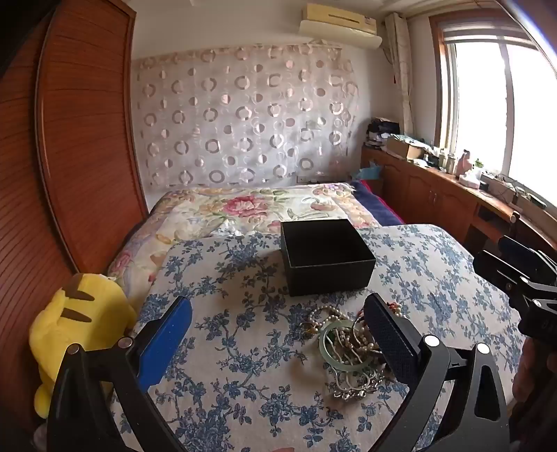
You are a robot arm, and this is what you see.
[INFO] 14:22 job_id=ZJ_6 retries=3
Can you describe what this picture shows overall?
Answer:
A robot's grippers reach toward a surface covered with a blue and white floral cloth, where an open black box sits near a pile of bangles and other jewelry. Behind it is another flowery cloth and a pale patterned curtain or panel. There is tall reddish-brown wooden furniture on the left, and a long wooden cabinet below a bright window on the right.
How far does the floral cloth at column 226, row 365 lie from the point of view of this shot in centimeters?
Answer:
21 cm
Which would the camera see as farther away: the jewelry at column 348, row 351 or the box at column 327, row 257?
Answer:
the box
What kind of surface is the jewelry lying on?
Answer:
It is lying on a white cloth with a blue floral pattern.
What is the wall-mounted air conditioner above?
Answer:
The pale patterned curtain or panel
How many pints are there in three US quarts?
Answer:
There are six US pints in three US quarts.
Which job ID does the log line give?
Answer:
The job ID in the log line is ZJ_6.
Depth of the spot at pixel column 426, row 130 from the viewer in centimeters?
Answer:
156 cm
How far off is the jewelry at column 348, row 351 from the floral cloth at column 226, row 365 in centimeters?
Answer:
15 cm
